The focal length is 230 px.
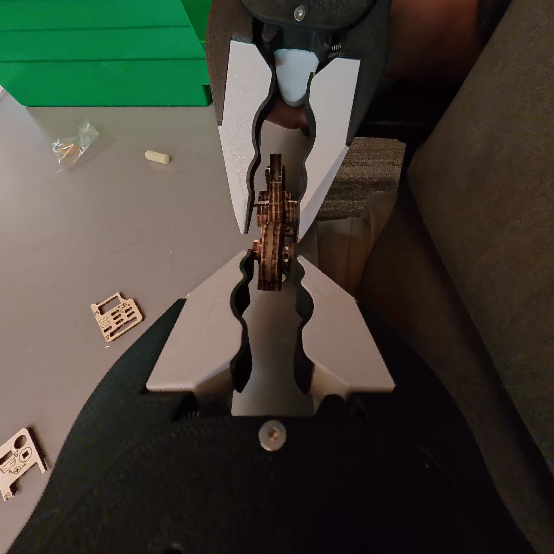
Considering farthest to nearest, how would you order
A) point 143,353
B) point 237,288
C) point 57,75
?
point 57,75, point 237,288, point 143,353

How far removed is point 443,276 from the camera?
14.2cm

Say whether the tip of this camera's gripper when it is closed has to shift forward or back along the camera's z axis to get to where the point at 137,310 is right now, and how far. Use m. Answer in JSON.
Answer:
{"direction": "forward", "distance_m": 0.026}

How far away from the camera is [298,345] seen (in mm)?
79

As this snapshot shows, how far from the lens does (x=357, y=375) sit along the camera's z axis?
0.219 feet

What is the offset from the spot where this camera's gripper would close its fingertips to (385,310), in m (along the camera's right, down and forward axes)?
(0.079, 0.039, 0.017)

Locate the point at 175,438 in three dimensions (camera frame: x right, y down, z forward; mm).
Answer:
(-22, 34, 49)

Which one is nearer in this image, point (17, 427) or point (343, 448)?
point (343, 448)

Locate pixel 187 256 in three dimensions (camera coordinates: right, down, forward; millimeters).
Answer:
(-78, -18, 202)

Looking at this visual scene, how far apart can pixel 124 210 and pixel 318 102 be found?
20.2cm

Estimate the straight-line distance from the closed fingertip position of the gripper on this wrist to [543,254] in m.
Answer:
0.117

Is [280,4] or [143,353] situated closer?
[143,353]

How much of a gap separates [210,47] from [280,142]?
0.490 feet

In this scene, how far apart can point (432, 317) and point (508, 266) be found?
6.1cm

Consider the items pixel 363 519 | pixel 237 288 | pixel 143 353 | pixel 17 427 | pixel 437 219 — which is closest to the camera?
pixel 363 519

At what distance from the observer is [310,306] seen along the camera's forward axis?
0.315 feet

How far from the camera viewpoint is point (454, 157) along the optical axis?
121 mm

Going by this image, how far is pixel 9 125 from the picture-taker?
303 millimetres

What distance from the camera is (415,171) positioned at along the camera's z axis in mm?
157

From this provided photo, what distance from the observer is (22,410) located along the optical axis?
153mm

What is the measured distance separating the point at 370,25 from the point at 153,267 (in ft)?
0.690

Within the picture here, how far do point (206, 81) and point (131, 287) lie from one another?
0.256 m

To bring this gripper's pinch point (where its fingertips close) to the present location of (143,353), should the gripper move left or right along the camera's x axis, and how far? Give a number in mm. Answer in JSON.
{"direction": "left", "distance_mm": 42}

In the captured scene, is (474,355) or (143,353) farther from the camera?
(474,355)

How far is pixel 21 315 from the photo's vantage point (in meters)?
0.184

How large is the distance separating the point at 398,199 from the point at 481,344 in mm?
147

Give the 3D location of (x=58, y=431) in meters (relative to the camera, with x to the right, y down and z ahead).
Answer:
(-0.139, 0.098, 0.147)
